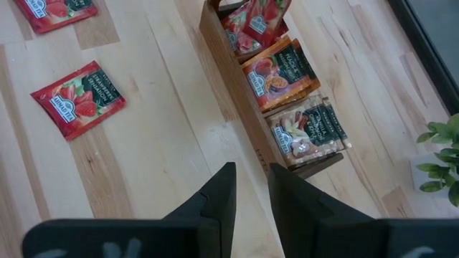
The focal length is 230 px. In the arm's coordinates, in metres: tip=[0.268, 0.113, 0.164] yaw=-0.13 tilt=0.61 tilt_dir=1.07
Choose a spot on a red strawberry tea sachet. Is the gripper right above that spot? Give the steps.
Red strawberry tea sachet: pixel (82, 99)
Going straight down, the gripper lands at: (202, 175)
Offset right in the image ≈ -0.140 m
Offset up in the image ≈ 0.083 m
Image right, in the arm's axes = (cos(yaw), sin(yaw)) = (cos(-0.13), sin(-0.13)) = (0.992, -0.130)
Image up, in the arm's axes = (-sin(yaw), cos(yaw)) = (0.130, 0.992)
Move = offset right · image right + offset up · image up = -0.140 · (0.992, -0.130) + 0.083 · (0.130, 0.992) = (-0.128, 0.101) m
New position = tip + move = (0.268, 0.113) + (-0.128, 0.101) = (0.140, 0.214) m
Distance to move = √((-0.128)² + 0.101²) = 0.163 m
Lined up (within 0.02 m)? 0.163 ≥ 0.02, so no
